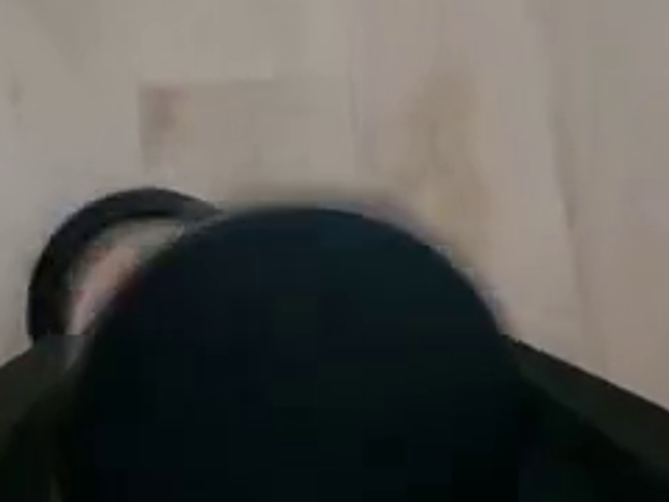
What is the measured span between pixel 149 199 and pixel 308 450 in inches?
4.26

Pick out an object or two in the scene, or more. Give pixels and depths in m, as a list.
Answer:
- black round cap (285, 428): 0.075 m

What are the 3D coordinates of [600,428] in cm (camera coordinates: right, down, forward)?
(2.2, 1.5, 8.3)

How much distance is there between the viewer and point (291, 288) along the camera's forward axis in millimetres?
76

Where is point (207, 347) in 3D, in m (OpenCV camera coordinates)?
(-0.010, 0.008, 0.074)

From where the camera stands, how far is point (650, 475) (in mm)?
75

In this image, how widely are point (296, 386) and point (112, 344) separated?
0.051 ft

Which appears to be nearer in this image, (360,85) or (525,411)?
(525,411)

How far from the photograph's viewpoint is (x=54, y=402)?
3.31 inches

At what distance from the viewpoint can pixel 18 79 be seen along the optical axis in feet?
0.564

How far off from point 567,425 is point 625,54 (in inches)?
5.57

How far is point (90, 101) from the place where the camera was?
175 millimetres

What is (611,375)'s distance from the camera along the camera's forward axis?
197 mm

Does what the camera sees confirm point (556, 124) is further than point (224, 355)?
Yes

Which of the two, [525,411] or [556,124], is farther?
[556,124]

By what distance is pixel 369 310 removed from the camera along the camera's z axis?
7.8 centimetres

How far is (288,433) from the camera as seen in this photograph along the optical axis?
0.075m

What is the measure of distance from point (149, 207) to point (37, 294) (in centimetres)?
2.7
